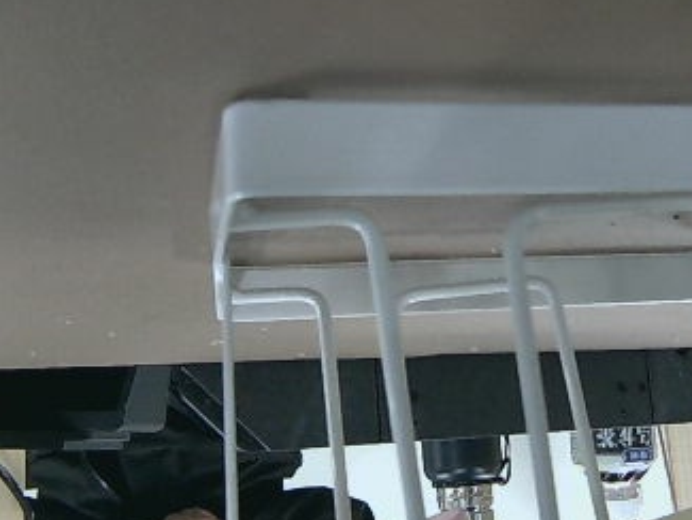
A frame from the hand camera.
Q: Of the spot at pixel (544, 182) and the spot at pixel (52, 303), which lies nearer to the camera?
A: The spot at pixel (544, 182).
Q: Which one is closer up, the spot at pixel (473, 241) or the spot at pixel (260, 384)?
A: The spot at pixel (473, 241).
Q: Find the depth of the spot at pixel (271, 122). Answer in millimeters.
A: About 143 mm.
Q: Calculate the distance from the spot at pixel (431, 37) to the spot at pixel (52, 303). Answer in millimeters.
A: About 214 mm.
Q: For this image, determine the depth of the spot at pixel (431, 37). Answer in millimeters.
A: About 129 mm.
